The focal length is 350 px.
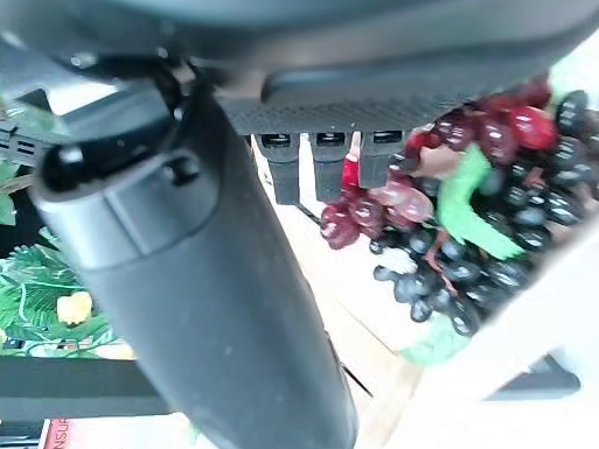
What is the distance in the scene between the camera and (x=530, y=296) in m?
0.184

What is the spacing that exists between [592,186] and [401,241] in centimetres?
9.6

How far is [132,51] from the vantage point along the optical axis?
0.051 m

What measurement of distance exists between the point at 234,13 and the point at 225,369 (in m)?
0.061

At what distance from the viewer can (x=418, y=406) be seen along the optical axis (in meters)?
0.226

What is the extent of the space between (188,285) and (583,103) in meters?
0.221

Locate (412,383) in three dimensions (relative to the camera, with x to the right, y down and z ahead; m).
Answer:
(0.081, 0.113, 0.252)

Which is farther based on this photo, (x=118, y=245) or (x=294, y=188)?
(x=294, y=188)

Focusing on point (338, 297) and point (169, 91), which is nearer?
point (169, 91)

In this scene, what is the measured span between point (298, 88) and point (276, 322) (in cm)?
4.5

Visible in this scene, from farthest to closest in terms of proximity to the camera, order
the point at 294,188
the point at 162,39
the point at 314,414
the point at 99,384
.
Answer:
the point at 99,384, the point at 294,188, the point at 314,414, the point at 162,39

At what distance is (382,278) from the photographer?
24.2 centimetres

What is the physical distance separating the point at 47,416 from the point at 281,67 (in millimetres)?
280

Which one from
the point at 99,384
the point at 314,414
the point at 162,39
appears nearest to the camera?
the point at 162,39

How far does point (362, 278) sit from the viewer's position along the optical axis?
28.4 cm

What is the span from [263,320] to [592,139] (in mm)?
199

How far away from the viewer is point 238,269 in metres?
0.063

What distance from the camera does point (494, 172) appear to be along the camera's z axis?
0.627ft

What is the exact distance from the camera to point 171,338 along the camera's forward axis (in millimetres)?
64

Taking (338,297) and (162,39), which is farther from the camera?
(338,297)

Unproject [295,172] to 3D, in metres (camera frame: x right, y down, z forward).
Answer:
(-0.002, -0.024, 0.158)

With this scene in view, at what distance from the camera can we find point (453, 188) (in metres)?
0.196

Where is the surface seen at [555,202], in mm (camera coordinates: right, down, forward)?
(128, -11, 182)
